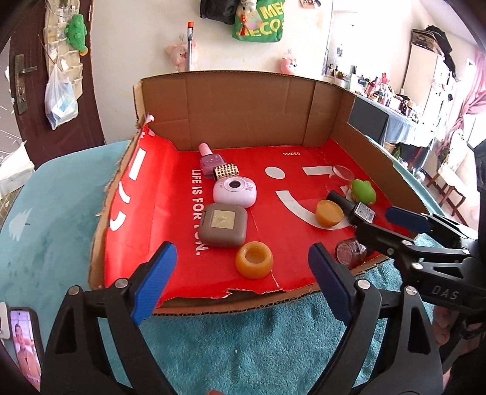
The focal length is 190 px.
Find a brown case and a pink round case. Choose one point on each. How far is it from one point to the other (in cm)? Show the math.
Brown case: at (224, 224), depth ≈ 18.6 cm
Pink round case: at (235, 192), depth ≈ 21.2 cm
Difference across the image ≈ 3.3 cm
Depth difference = 21.2 − 18.6 = 2.6 cm
Straight-line distance = √(difference across the image² + depth difference²) = √(3.3² + 2.6²) = 4.2 cm
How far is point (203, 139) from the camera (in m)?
0.307
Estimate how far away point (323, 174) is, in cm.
30.2
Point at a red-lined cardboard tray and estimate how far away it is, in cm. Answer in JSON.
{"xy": [170, 213], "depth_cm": 20.7}
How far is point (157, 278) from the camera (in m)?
0.081
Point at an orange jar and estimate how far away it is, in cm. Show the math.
Location: (254, 259)
Edge pixels: (235, 260), (273, 260)
Apparent size = 273 − 235 = 38 px
True size ≈ 3.5 cm
Depth = focal length × true size ÷ apparent size = 190 × 3.5 ÷ 38 = 17.5 cm
